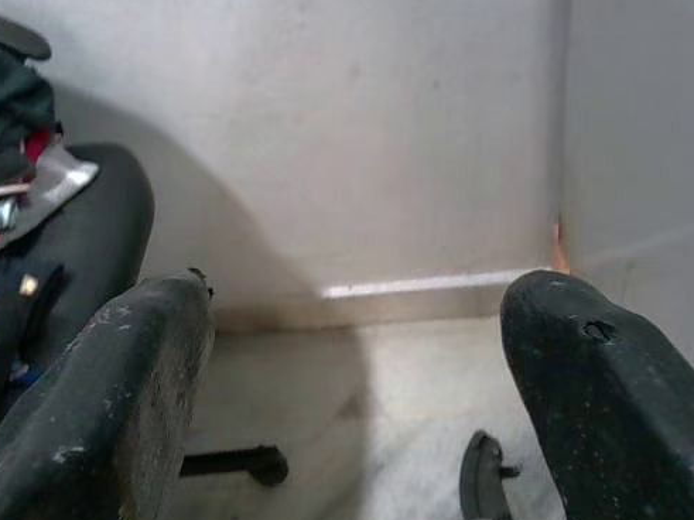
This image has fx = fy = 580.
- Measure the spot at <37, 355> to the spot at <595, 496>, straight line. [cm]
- 48 cm
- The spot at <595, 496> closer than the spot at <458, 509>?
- yep
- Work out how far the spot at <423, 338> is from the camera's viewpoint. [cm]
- 94 cm
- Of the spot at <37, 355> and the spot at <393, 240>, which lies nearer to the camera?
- the spot at <37, 355>
